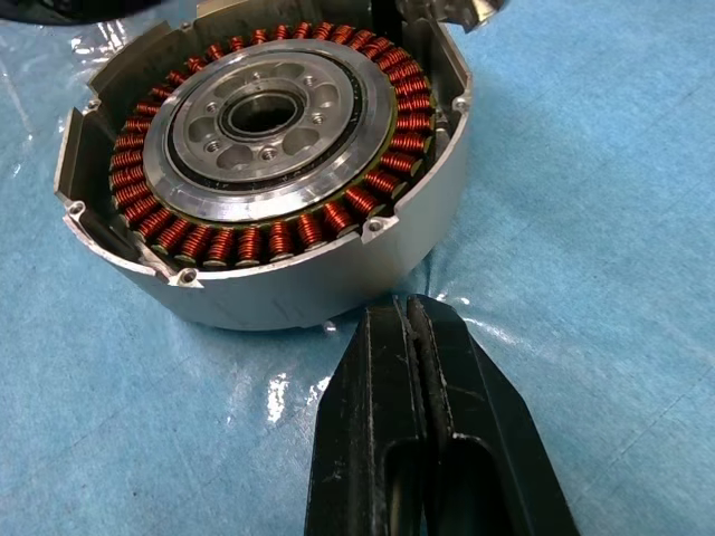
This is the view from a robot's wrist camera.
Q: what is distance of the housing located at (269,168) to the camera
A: Approx. 3.9 in
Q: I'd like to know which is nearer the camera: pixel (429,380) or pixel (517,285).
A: Pixel (429,380)
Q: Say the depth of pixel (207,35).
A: Approx. 4.9 in
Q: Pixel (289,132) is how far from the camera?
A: Approx. 4.0 in
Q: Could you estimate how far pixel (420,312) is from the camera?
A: Approx. 3.3 in
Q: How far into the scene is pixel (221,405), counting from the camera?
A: Approx. 4.0 in
